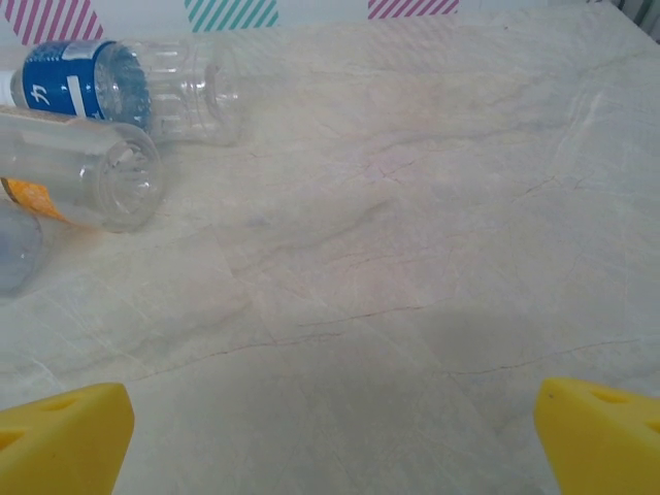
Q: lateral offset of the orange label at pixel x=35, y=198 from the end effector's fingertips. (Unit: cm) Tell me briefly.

Roughly 14.6 centimeters to the left.

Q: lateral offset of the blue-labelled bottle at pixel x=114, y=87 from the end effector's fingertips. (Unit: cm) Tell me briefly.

Roughly 13.2 centimeters to the left.

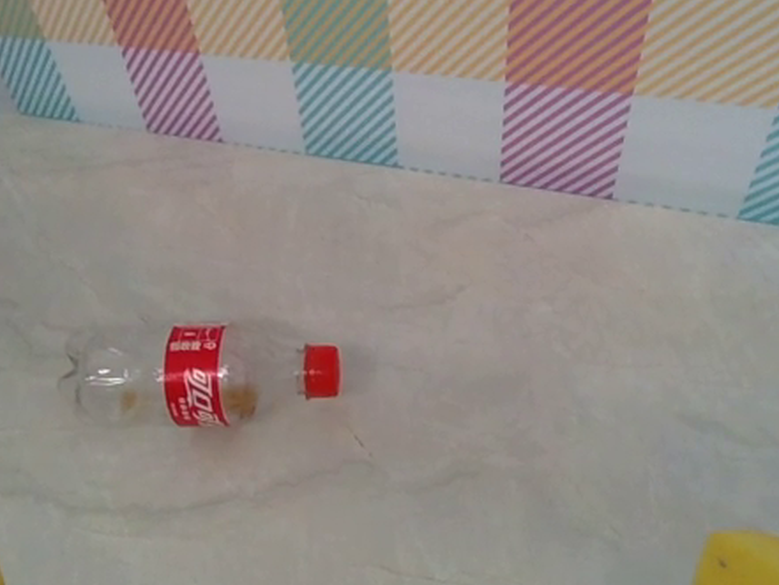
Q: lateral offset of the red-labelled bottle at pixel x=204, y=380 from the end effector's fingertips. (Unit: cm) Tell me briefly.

Roughly 7.4 centimeters to the left.

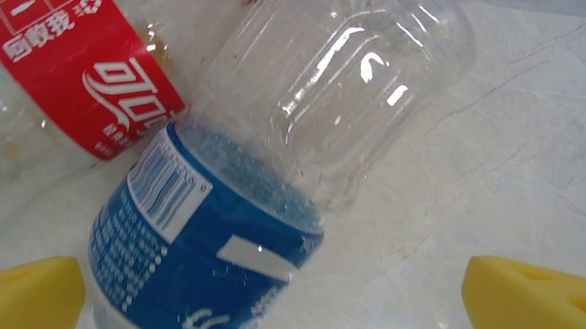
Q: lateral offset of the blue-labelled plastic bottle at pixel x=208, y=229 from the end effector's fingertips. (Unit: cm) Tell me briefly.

Roughly 1.6 centimeters to the left.

